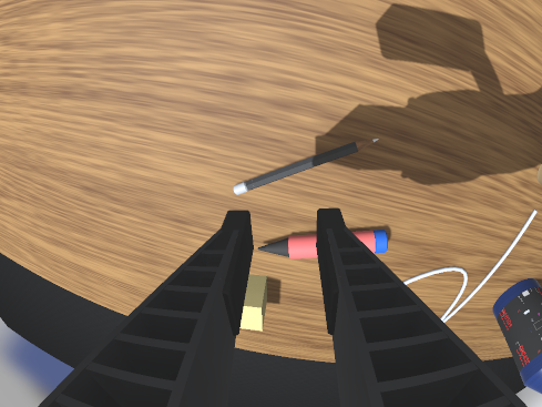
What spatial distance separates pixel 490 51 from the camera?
12.2 centimetres

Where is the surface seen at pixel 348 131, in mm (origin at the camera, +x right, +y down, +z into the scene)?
(47, -44, 166)

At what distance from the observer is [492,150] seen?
0.511 ft

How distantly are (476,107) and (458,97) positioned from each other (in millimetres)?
16

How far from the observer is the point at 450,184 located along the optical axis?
0.175 m

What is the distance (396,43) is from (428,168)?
0.281ft

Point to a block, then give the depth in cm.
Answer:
(255,303), 21.6 cm

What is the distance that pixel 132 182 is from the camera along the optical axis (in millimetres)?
206

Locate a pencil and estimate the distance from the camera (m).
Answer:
(302, 165), 0.175 m

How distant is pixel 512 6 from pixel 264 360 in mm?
2287

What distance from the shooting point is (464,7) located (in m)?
0.111

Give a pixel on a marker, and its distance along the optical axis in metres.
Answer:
[307,244], 0.199 metres

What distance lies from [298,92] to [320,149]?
3.9cm

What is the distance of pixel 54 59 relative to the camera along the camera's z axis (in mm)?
156

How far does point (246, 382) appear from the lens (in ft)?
7.367

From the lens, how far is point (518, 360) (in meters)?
0.179

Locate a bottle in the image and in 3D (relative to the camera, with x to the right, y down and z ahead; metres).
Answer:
[538, 342], at (0.251, 0.140, 0.163)

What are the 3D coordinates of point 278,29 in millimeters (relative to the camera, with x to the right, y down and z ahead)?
(3, -97, 139)
